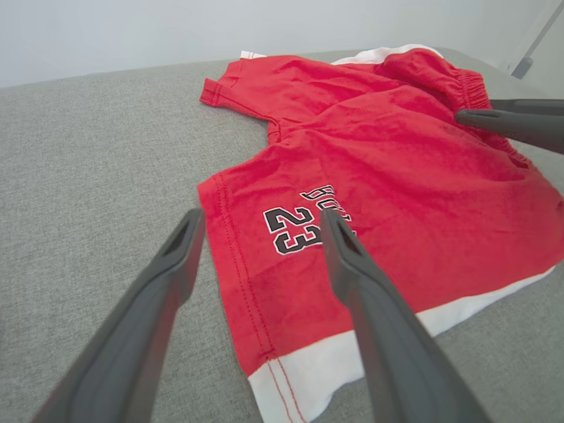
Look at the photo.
From the garment at (376, 177) to the surface at (229, 251) it is 120 mm.
In camera coordinates, the surface at (422, 267) has a depth of 187 mm.
In this photo, of the surface at (194, 388) and the surface at (106, 165), the more distant one is the surface at (106, 165).
The surface at (496, 389) and the surface at (97, 123) differ in depth, and the closer of them is the surface at (496, 389).
